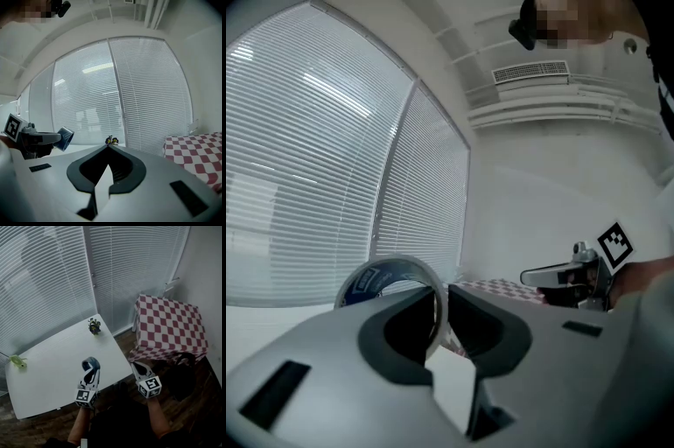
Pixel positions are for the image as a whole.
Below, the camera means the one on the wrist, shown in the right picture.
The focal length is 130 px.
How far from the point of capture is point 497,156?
1.552m

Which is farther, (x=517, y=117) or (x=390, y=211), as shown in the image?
(x=517, y=117)

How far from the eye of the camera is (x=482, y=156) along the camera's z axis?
162.9 centimetres

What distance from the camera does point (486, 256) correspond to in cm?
142.7

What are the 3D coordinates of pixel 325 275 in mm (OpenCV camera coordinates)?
(-471, 199, 359)

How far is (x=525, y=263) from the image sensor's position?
1.250 metres

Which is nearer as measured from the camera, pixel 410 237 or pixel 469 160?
pixel 410 237

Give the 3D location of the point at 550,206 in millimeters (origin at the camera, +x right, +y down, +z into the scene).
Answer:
(1068, -180, 1235)

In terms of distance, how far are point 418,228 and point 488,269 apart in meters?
0.961

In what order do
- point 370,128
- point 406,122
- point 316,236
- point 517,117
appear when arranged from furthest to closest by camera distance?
point 517,117
point 406,122
point 370,128
point 316,236

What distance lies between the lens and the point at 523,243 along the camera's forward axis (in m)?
1.294

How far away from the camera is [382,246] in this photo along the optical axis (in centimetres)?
60.6

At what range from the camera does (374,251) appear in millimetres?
559

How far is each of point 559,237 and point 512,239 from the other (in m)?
0.494

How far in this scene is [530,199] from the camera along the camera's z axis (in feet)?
4.361

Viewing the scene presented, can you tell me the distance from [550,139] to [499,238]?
1414 millimetres

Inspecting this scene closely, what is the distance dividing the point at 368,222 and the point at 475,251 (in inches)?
47.79

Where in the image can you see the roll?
(388, 279)
